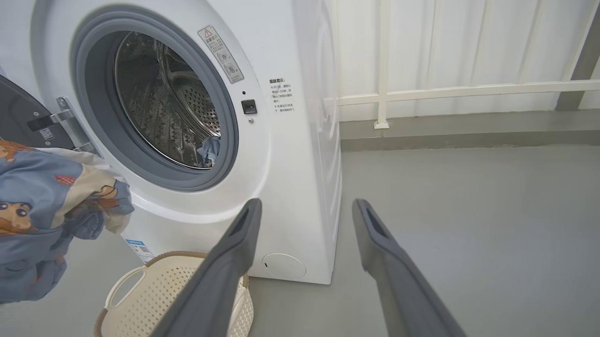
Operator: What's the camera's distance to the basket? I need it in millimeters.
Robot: approx. 534 mm
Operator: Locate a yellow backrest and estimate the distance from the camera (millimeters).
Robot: not in view
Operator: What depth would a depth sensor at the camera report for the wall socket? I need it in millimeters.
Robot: not found
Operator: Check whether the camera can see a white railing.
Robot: yep
